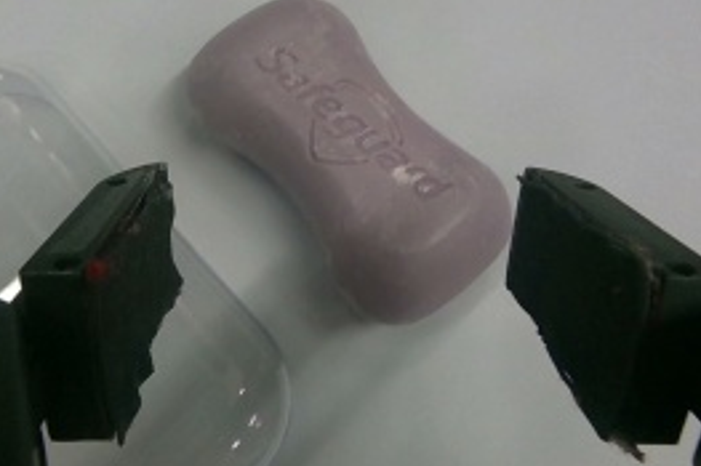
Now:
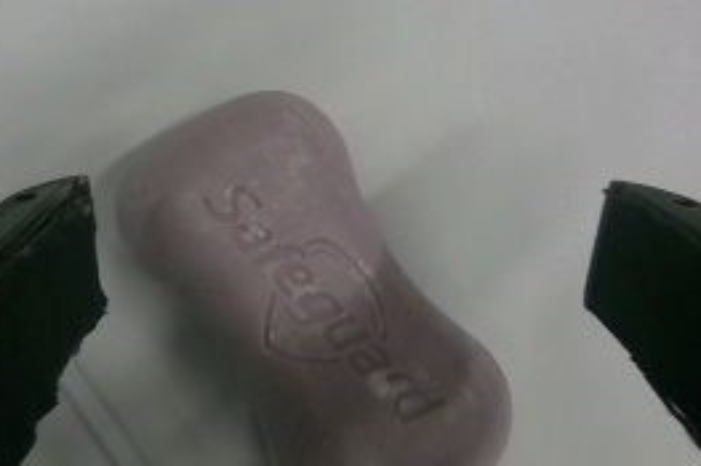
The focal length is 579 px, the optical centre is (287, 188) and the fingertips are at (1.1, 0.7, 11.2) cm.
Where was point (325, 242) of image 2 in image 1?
[348, 82]
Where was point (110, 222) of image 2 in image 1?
[183, 94]
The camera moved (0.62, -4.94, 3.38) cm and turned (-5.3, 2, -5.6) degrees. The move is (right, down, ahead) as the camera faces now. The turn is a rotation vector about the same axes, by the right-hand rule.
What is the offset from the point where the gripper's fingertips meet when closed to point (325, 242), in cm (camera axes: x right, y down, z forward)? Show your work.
Match in image 1: (348, 82)
Lens distortion: small
Corrected for the turn = (348, 82) rotated by (5.3, -2, 5.6) degrees = (342, 32)
Shift in y = 32 - 242 = -210 px
Pixels from centre = 32 - 188 = -156 px
Depth = (focal length * move down - pixels from centre * move ahead) / shift = (579 * (-4.94) - (-156) * 3.38) / (-210) = (-2860.26 - (-527.28)) / (-210) = -2332.98 / (-210) = 11.1 cm
Right of the camera = (x - centre x) * depth / focal length = (325 - 287) * 11.1 / 579 = 0.7 cm
Down from the camera = (y - centre y) * depth / focal length = (242 - 188) * 11.1 / 579 = 1.0 cm
Offset = (right, down, depth) - fingertips = (0.7, 1.0, 11.1) - (1.1, 0.7, 11.2) = (-0.4, 0.3, -0.1) cm
Between the fingers? yes
